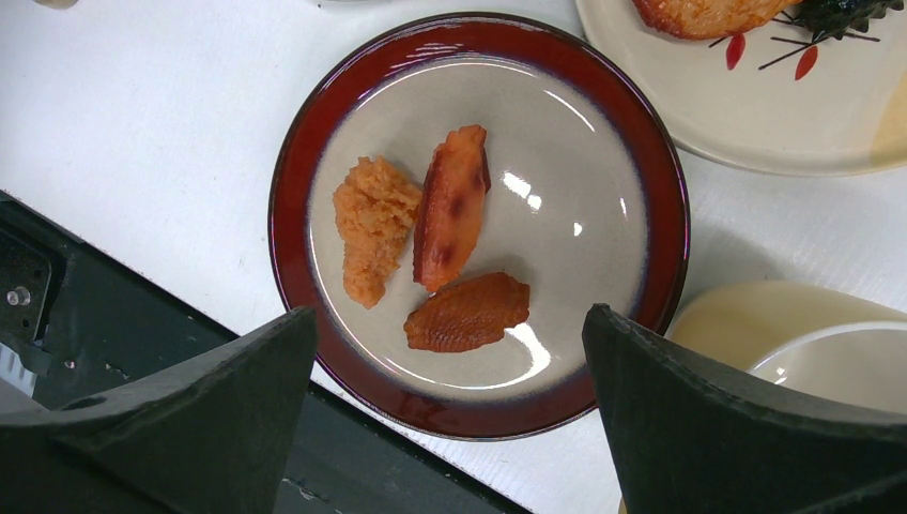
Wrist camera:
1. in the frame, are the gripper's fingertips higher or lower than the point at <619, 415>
Higher.
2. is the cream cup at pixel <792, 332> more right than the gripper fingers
Yep.
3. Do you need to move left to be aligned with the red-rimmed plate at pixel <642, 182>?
Nope.
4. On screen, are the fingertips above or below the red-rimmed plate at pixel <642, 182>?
Below.
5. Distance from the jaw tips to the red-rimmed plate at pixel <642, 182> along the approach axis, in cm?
7.7
